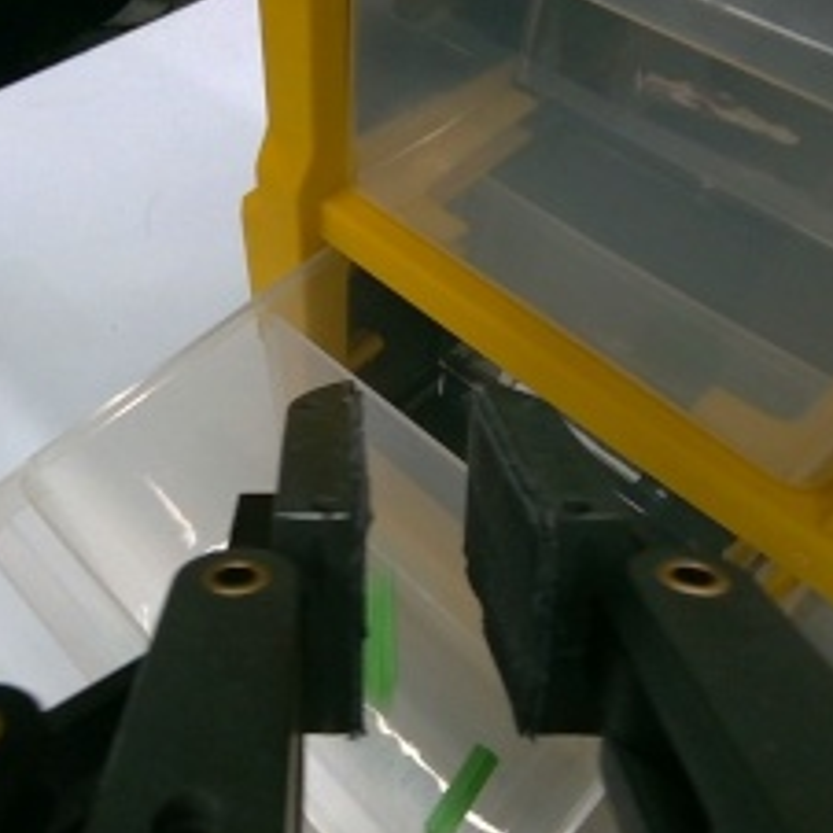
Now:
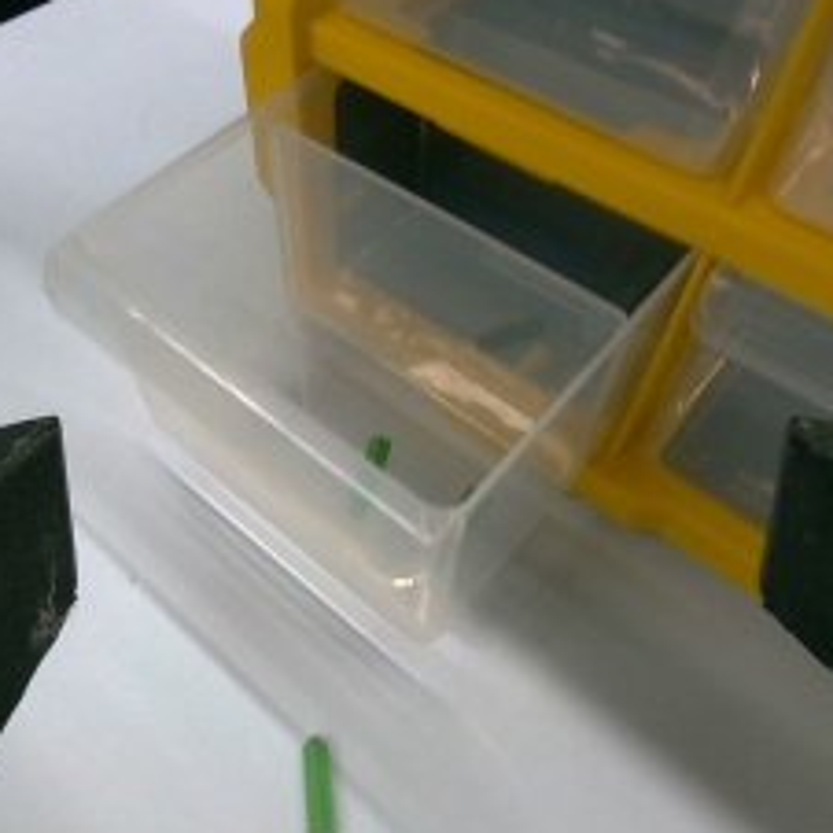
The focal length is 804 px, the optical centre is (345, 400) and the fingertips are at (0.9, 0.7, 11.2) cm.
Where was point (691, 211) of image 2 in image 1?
[774, 527]
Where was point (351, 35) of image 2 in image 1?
[369, 225]
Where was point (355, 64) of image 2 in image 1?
[373, 259]
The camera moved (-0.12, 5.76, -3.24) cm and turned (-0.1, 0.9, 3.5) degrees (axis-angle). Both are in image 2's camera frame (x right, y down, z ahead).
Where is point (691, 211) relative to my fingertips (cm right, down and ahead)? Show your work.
Same point in image 1: (774, 527)
Lens distortion: small
Corrected for the turn = (774, 527) rotated by (0.1, -0.9, -3.5) degrees = (765, 499)
Shift in y = 499 − 211 = 288 px
Pixels from centre = 499 − 400 = 99 px
Depth = (focal length × move down − pixels from centre × move ahead) ÷ shift = (804 × 5.76 − 99 × (-3.24)) ÷ 288 = (4631.04 − (-320.76)) ÷ 288 = 4951.8 ÷ 288 = 17.2 cm
Right of the camera = (x − centre x) × depth ÷ focal length = (691 − 345) × 17.2 ÷ 804 = 7.4 cm
Down from the camera = (y − centre y) × depth ÷ focal length = (211 − 400) × 17.2 ÷ 804 = -4.0 cm
Offset = (right, down, depth) − fingertips = (7.4, -4.0, 17.2) − (0.9, 0.7, 11.2) = (6.5, -4.7, 6.0) cm
If I closed now, would that point be between the fingertips? no
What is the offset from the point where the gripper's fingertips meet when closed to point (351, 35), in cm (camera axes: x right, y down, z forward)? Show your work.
Same point in image 1: (369, 225)
Lens distortion: small
Corrected for the turn = (369, 225) rotated by (0.1, -0.9, -3.5) degrees = (346, 223)
Shift in y = 223 − 35 = 188 px
Pixels from centre = 223 − 400 = -177 px
Depth = (focal length × move down − pixels from centre × move ahead) ÷ shift = (804 × 5.76 − (-177) × (-3.24)) ÷ 188 = (4631.04 − 573.48) ÷ 188 = 4057.56 ÷ 188 = 21.6 cm
Right of the camera = (x − centre x) × depth ÷ focal length = (351 − 345) × 21.6 ÷ 804 = 0.2 cm
Down from the camera = (y − centre y) × depth ÷ focal length = (35 − 400) × 21.6 ÷ 804 = -9.8 cm
Offset = (right, down, depth) − fingertips = (0.2, -9.8, 21.6) − (0.9, 0.7, 11.2) = (-0.7, -10.5, 10.4) cm
If I closed now, would that point be between the fingertips? no
